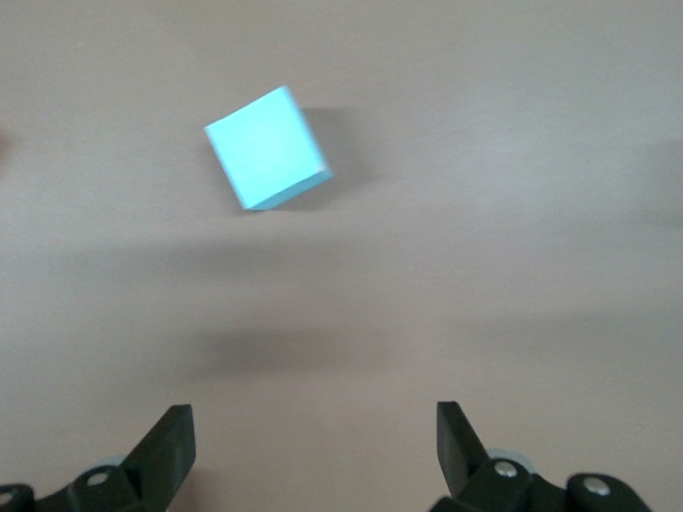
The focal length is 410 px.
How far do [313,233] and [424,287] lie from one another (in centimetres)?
10.1

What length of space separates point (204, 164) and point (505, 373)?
0.994ft

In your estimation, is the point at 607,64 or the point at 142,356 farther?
the point at 142,356

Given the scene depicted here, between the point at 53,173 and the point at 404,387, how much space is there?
0.349 meters

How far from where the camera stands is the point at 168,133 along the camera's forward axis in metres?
0.337

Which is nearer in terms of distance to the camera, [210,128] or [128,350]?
[210,128]

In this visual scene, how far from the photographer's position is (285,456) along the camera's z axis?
36.3cm

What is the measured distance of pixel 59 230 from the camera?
35.2cm

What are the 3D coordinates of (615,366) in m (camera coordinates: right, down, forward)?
(0.223, 0.089, 0.336)

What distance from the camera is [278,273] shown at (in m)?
0.345

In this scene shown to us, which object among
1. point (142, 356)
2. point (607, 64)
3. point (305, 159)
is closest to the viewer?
point (305, 159)

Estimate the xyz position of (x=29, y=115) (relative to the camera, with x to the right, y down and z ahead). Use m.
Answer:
(-0.263, -0.119, 0.343)

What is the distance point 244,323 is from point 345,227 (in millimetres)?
118

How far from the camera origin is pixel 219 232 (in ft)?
1.127

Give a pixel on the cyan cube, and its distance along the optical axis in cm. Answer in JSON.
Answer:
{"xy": [268, 147], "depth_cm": 27.4}

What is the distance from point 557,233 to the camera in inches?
12.86

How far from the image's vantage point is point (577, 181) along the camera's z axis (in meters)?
0.321

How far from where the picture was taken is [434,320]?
1.119 feet
